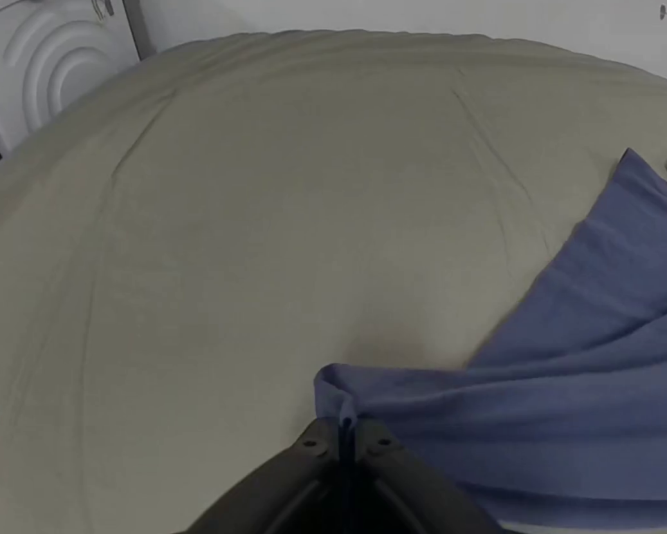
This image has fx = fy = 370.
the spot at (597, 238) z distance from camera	0.236 metres.
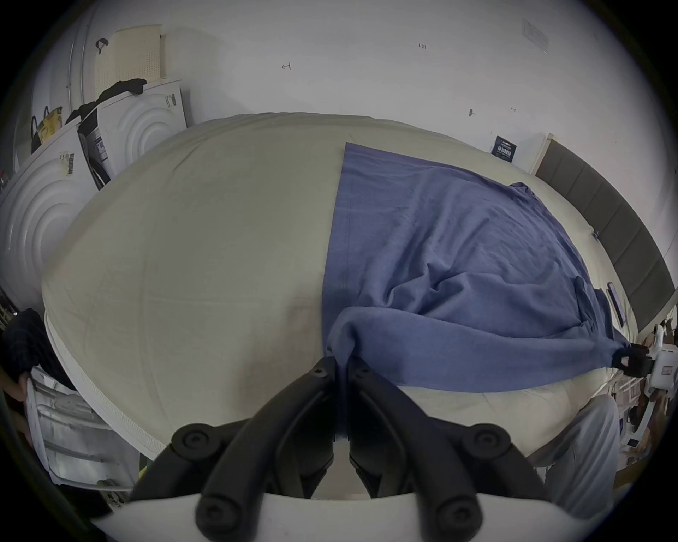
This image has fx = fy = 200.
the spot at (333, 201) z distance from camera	0.251 metres.
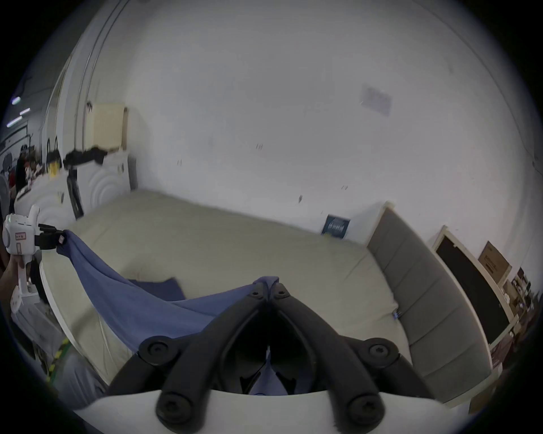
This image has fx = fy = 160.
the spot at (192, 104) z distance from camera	0.913 metres.
